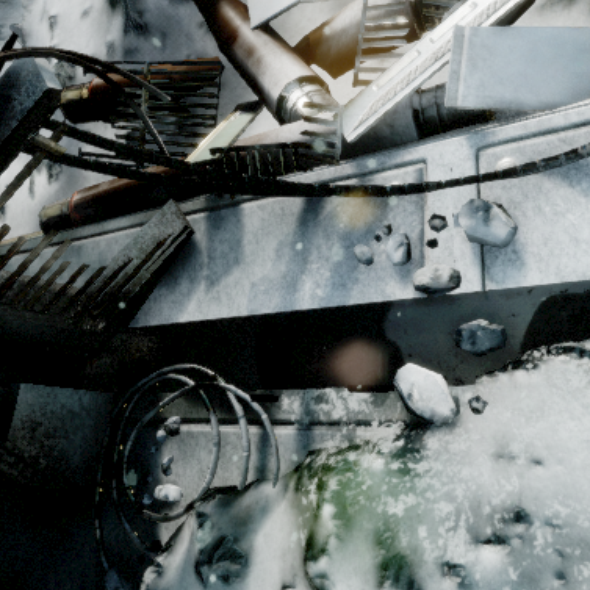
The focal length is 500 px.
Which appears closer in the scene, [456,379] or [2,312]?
[456,379]

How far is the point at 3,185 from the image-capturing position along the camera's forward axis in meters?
3.96

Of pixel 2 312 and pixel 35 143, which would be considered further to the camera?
pixel 2 312

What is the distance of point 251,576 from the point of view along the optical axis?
1.60 meters

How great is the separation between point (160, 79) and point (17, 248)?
141 cm

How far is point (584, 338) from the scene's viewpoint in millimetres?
1350

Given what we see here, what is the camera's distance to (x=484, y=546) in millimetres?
1232

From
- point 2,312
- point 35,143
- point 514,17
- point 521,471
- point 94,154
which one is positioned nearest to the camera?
point 521,471

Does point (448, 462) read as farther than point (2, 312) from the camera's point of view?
No

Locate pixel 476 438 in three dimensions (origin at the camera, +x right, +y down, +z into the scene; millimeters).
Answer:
(534, 419, 1419)

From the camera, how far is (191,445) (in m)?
2.05

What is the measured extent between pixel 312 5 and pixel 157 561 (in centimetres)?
290

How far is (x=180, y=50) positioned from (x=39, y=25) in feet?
5.17

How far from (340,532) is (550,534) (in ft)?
1.76

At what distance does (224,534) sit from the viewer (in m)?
1.71

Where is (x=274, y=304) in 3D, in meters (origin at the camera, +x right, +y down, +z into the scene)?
(-0.07, 0.03, 2.01)

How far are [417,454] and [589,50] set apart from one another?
148 cm

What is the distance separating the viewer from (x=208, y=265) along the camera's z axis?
2.28 metres

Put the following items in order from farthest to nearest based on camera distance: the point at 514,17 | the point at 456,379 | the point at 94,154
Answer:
the point at 94,154, the point at 514,17, the point at 456,379

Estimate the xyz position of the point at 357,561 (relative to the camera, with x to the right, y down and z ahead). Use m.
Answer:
(0.17, 0.69, 1.31)

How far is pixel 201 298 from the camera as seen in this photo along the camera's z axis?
7.38 feet

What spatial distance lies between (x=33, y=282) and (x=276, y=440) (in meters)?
1.15

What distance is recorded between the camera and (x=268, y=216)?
2.16 meters
